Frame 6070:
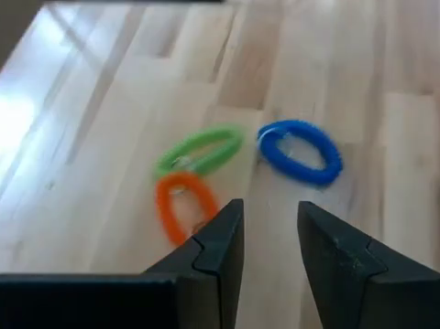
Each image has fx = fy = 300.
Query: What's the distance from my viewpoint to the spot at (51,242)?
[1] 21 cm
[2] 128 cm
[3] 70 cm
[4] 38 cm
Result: 1
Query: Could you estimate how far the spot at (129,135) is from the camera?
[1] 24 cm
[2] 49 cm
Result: 1
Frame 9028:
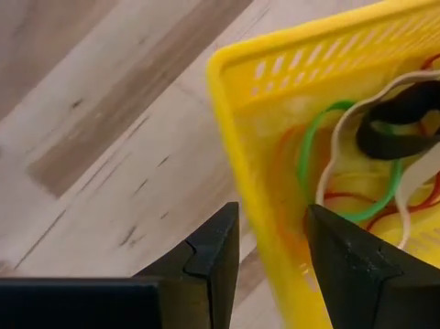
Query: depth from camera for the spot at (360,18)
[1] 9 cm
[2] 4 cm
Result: 1
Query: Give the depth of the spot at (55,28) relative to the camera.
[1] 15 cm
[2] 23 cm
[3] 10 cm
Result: 1
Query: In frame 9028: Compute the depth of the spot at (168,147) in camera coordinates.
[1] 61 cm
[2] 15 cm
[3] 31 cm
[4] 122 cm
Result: 2
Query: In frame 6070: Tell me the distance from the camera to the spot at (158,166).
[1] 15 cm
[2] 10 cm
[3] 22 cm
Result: 3
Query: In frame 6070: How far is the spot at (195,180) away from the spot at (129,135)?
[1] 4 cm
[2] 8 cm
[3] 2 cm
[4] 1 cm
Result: 2
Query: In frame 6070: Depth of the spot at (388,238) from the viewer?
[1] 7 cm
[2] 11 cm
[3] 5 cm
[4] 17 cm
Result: 4
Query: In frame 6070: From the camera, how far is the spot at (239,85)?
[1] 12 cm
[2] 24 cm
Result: 2
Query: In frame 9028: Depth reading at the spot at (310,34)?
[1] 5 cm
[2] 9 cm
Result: 2
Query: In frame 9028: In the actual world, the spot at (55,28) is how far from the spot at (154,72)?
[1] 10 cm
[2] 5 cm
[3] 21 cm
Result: 2
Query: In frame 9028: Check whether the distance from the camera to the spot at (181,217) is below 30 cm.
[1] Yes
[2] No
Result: 1
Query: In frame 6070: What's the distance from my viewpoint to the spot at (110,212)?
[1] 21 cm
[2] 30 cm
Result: 1
